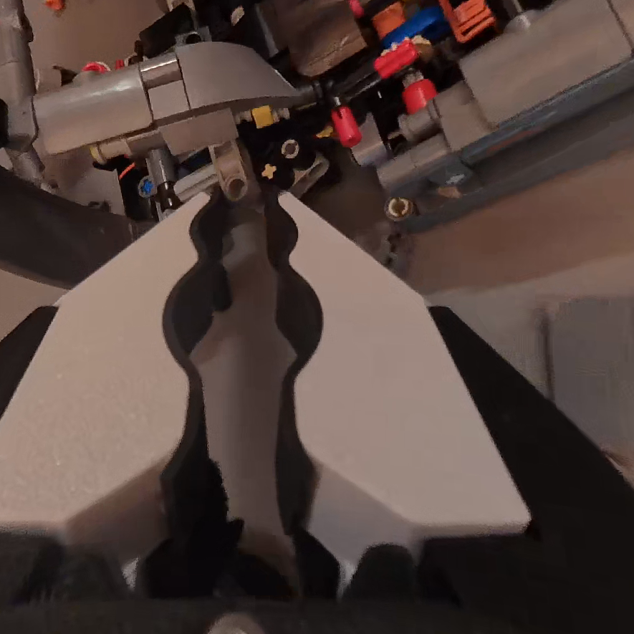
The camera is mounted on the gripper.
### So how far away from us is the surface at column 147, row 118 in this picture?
approx. 11.2 cm

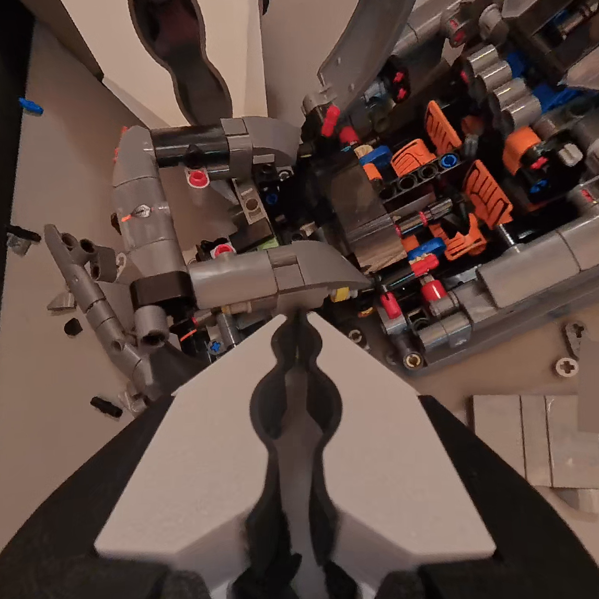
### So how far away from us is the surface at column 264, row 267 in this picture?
approx. 12.9 cm

